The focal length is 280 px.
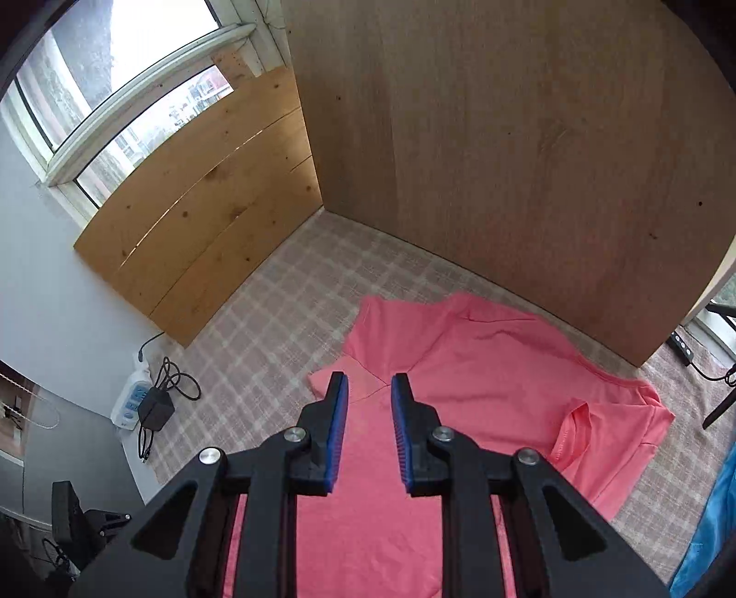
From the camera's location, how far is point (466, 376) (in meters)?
0.264

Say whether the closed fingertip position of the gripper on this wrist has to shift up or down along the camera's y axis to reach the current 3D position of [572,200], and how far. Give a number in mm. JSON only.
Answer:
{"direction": "up", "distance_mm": 125}

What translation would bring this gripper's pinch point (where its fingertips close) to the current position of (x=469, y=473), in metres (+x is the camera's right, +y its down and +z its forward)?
(0.023, 0.004, -0.072)

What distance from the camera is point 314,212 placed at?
18.70 inches

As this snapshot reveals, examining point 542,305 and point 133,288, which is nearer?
point 542,305

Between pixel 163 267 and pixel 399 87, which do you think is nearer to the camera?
pixel 399 87

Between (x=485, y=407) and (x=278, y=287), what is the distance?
320mm

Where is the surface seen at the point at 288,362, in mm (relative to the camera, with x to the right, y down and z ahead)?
(-101, 69, 338)

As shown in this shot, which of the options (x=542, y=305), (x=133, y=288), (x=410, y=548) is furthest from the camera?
(x=133, y=288)

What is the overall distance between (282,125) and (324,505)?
20.95 inches

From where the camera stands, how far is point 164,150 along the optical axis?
0.282m

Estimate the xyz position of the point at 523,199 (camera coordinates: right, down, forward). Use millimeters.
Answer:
(138, -96, 214)

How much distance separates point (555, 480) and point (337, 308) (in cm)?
32.4

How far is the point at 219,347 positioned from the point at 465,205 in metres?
0.383

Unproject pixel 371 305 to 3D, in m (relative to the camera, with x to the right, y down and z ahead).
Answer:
(0.003, -0.002, 0.346)

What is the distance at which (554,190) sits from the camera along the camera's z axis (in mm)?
186

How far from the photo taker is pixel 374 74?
0.706ft

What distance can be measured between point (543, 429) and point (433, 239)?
0.248 m

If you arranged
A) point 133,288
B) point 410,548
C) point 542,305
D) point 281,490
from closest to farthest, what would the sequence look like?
point 281,490 → point 410,548 → point 542,305 → point 133,288

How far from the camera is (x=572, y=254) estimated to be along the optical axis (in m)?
0.210

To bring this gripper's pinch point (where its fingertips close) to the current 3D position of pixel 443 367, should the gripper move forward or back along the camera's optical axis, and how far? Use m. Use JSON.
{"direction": "forward", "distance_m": 0.146}

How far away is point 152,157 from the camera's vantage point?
274 millimetres

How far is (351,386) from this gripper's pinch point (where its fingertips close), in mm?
175

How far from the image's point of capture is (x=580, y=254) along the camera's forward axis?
7.94 inches

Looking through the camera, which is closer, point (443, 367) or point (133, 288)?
point (443, 367)

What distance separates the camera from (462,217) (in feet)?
0.916

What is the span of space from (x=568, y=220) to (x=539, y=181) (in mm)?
43
